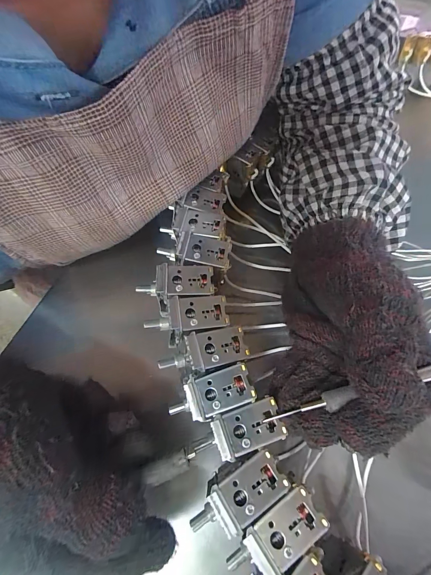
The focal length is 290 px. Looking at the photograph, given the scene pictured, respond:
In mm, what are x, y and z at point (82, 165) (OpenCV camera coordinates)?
(-78, -71, 168)

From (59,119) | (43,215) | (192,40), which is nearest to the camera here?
(59,119)

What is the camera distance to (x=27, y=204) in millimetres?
170

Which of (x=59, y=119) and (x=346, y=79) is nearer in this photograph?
(x=59, y=119)

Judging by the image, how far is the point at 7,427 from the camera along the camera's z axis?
133 mm

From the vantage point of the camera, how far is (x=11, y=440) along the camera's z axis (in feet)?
0.421

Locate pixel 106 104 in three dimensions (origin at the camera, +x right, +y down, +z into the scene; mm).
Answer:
(-53, -89, 140)

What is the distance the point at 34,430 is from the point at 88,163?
0.145 meters

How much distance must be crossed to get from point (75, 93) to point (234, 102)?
0.106 m

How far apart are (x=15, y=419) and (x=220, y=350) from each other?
0.107m

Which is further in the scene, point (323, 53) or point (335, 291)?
point (323, 53)

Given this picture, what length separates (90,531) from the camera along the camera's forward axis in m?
0.125

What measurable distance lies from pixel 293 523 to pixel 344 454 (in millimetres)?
86

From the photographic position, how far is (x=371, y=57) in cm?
21.0

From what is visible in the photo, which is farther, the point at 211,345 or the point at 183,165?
the point at 183,165

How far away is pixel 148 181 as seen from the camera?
7.92 inches

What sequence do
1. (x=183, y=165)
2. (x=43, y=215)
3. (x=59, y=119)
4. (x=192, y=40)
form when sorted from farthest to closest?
(x=183, y=165)
(x=43, y=215)
(x=192, y=40)
(x=59, y=119)

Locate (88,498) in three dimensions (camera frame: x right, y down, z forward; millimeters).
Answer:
(-58, 97, 132)

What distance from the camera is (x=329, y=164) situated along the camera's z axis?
8.31 inches

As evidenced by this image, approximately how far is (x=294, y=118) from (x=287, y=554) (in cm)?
30.5

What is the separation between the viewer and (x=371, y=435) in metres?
0.128

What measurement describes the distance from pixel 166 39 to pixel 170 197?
0.291 feet

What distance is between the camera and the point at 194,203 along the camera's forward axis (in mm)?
223
